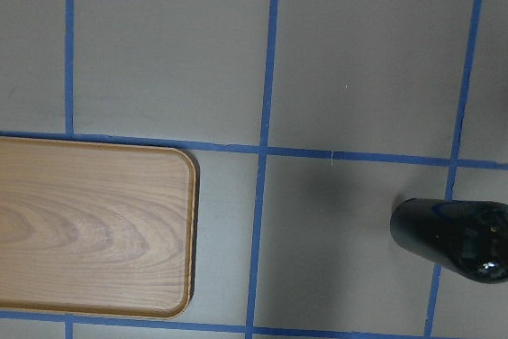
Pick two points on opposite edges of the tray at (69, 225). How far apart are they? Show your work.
Real size ≈ 22.1 cm
Edges: (66, 311), (76, 142)
Size in the image = √((76 - 66)² + (311 - 142)²) = 169 px
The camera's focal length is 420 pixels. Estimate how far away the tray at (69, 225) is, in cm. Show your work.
Distance = focal length × real size / size in the image = 420 × 22.1 / 169 = 54.9 cm
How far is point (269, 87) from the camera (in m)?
0.512
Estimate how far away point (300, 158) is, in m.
0.525
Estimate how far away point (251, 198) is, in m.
0.533
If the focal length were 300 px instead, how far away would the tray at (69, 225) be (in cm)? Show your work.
Distance = focal length × real size / size in the image = 300 × 22.1 / 169 = 39.2 cm
